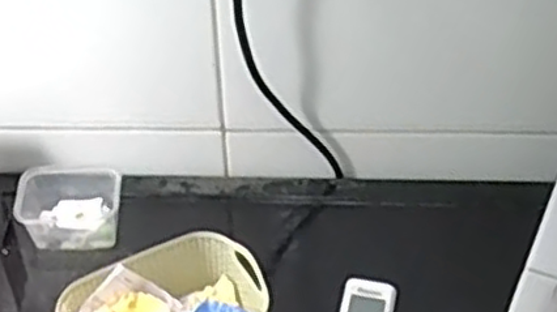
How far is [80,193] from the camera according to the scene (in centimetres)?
93.0

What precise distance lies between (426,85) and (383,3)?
107 millimetres

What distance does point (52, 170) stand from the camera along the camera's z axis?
91.0 cm

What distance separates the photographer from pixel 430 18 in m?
0.86

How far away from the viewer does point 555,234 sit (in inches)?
23.62

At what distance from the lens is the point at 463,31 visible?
873 mm

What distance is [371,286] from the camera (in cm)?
82.6

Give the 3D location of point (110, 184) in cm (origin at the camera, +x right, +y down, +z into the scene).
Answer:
(-18.1, 3.1, 91.5)

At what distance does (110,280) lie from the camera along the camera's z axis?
742mm

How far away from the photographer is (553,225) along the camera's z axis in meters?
0.60

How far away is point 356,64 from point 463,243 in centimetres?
23.0

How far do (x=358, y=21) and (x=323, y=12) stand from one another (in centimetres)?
3.9

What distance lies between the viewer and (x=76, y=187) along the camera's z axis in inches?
36.48

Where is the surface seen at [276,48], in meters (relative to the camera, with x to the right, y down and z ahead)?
(-0.004, -0.102, 0.847)

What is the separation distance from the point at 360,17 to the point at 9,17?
0.41m

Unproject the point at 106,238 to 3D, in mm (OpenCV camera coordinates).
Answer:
(-182, 87, 896)
